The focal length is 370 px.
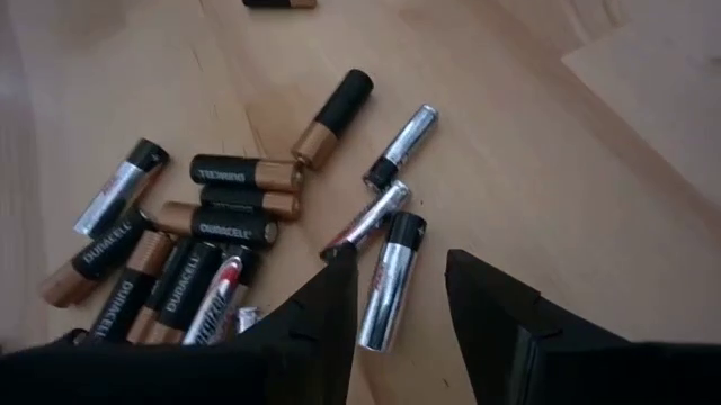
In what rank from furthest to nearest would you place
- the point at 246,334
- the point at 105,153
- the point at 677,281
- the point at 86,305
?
1. the point at 105,153
2. the point at 86,305
3. the point at 677,281
4. the point at 246,334

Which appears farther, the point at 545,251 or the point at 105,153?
the point at 105,153

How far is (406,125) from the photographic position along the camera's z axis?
0.15 m

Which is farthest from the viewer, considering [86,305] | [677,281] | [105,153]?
[105,153]

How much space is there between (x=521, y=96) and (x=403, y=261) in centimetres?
9.3

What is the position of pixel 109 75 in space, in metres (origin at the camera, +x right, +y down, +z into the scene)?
(-0.145, -0.075, 0.207)

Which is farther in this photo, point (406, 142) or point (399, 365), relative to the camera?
point (406, 142)

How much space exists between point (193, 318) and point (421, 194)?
0.326 feet

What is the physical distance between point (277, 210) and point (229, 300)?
0.127 feet

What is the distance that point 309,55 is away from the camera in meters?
0.19

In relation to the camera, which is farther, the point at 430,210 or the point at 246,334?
the point at 430,210

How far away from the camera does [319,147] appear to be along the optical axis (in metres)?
0.15

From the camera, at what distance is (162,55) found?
20.7cm

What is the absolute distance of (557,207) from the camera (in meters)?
0.14

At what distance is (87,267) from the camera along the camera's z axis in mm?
147

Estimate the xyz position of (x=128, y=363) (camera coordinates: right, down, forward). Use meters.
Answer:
(-0.023, 0.016, 0.036)

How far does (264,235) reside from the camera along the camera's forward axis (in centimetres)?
14.2

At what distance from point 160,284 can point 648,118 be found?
20.4cm

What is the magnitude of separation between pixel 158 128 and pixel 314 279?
5.82 inches

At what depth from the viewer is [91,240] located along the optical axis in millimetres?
164

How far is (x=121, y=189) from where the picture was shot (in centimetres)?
16.2

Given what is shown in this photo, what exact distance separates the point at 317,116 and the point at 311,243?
0.182ft

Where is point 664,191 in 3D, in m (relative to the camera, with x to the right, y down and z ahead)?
(0.112, -0.005, 0.134)
